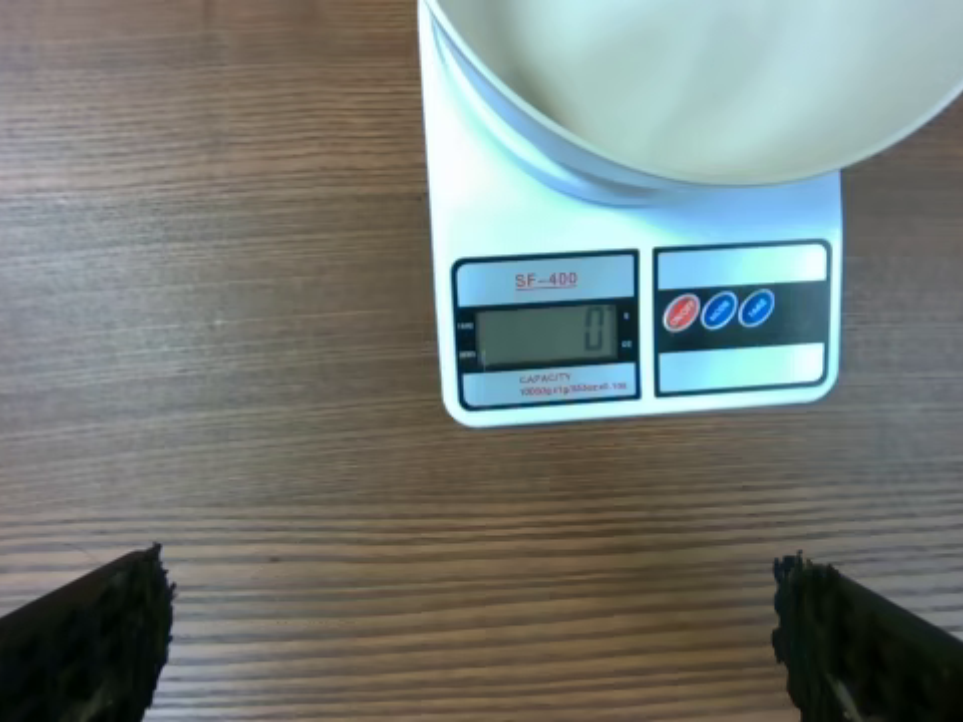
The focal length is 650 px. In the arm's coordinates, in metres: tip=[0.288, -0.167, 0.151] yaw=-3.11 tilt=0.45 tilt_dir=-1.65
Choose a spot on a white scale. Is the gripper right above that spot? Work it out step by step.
White scale: pixel (643, 309)
Where the gripper would land: (460, 444)
Gap right in the image ≈ 0.066 m
Gap up in the image ≈ 0.052 m
Image right, in the arm's axes = (cos(yaw), sin(yaw)) = (cos(-3.11), sin(-3.11)) = (-1.000, -0.032)
Image up, in the arm's axes = (-sin(yaw), cos(yaw)) = (0.032, -1.000)
Move = gap right * image right + gap up * image up = 0.066 * (-1.000, -0.032) + 0.052 * (0.032, -1.000) = (-0.064, -0.054) m
New position = tip + move = (0.288, -0.167) + (-0.064, -0.054) = (0.224, -0.221) m
Length of the move = sqrt((-0.064)^2 + (-0.054)^2) = 0.084 m
Lined up (within 0.02 m)? 0.084 >= 0.02, so no
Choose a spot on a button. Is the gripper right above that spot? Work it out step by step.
Button: pixel (759, 303)
Where the gripper would land: (460, 444)
Gap right in the image ≈ 0.110 m
Gap up in the image ≈ 0.055 m
Image right, in the arm's axes = (cos(yaw), sin(yaw)) = (cos(-3.11), sin(-3.11)) = (-1.000, -0.032)
Image up, in the arm's axes = (-sin(yaw), cos(yaw)) = (0.032, -1.000)
Move = gap right * image right + gap up * image up = 0.110 * (-1.000, -0.032) + 0.055 * (0.032, -1.000) = (-0.108, -0.059) m
New position = tip + move = (0.288, -0.167) + (-0.108, -0.059) = (0.180, -0.226) m
Length of the move = sqrt((-0.108)^2 + (-0.059)^2) = 0.123 m
Lined up (within 0.02 m)? 0.123 >= 0.02, so no
